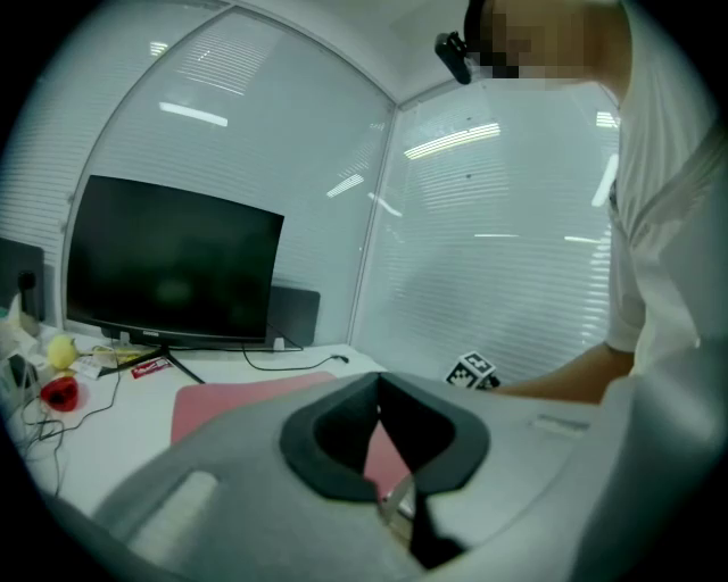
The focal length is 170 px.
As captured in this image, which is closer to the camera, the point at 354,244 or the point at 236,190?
the point at 236,190

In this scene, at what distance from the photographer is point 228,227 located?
360 mm

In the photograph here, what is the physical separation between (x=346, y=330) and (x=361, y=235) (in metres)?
0.51

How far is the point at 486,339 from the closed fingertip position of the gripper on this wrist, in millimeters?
542

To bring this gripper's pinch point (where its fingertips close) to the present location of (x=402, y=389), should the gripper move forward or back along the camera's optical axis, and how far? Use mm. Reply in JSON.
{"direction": "back", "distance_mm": 30}

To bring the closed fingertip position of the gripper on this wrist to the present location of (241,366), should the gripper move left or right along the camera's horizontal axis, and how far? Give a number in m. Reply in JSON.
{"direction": "left", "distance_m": 0.433}

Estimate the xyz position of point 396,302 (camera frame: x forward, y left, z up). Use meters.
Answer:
(0.761, -0.108, -0.061)

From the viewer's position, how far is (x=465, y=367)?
0.30 m

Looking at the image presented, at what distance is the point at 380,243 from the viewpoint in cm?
86.6

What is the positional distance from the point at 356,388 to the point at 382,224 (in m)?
0.88

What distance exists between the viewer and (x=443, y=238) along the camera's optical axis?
0.64 metres

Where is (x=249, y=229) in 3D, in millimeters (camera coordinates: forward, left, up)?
(397, 335, 165)

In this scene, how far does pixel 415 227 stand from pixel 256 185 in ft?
2.20

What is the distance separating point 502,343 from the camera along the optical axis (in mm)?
456

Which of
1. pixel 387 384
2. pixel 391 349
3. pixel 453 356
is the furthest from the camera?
pixel 391 349

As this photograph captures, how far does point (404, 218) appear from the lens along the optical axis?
0.78m

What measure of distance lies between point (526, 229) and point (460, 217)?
0.24 meters

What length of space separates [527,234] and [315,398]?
677 mm

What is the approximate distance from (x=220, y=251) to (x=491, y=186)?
901 mm

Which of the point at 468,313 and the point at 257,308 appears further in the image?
the point at 468,313

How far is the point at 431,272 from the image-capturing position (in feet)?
2.16

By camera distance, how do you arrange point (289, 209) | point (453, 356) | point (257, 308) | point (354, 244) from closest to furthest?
1. point (257, 308)
2. point (453, 356)
3. point (289, 209)
4. point (354, 244)

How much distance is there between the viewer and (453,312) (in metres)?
0.58

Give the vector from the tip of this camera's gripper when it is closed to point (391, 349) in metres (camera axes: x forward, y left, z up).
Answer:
(0.639, -0.081, -0.220)

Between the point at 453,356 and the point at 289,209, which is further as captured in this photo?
the point at 289,209

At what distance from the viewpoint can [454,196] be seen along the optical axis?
61.2cm

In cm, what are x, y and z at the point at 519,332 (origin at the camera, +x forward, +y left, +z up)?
(42.6, -45.2, -13.3)
